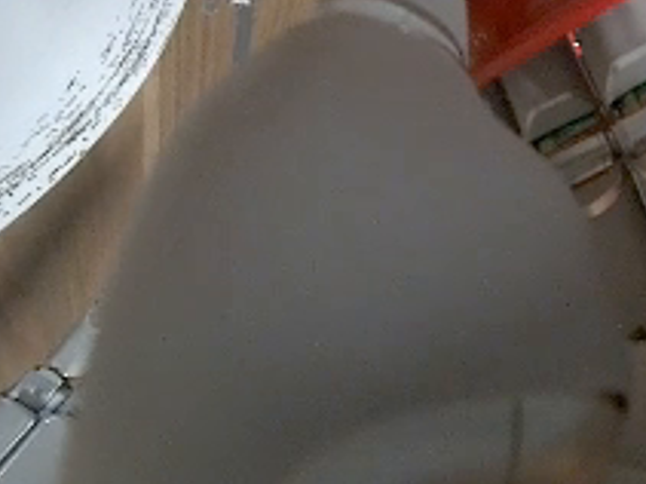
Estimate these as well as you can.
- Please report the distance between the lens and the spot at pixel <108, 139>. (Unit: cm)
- Approx. 45.2 centimeters
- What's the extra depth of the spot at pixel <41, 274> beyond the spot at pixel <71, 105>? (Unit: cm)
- Approx. 9.6 centimeters
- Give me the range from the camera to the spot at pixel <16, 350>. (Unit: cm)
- Approx. 53.6 centimeters
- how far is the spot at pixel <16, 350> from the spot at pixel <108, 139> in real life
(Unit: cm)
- Approx. 15.7 centimeters
